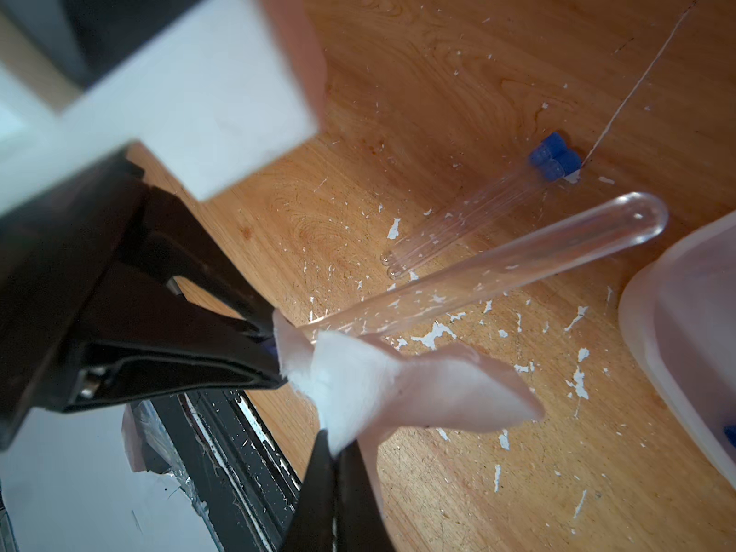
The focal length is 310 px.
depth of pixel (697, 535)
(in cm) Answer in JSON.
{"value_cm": 21.7}
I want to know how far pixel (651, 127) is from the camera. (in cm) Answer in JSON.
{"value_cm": 24.0}
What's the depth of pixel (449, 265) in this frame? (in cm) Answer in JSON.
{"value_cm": 27.5}
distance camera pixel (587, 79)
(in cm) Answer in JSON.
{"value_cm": 25.5}
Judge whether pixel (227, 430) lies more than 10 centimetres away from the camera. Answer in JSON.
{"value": true}
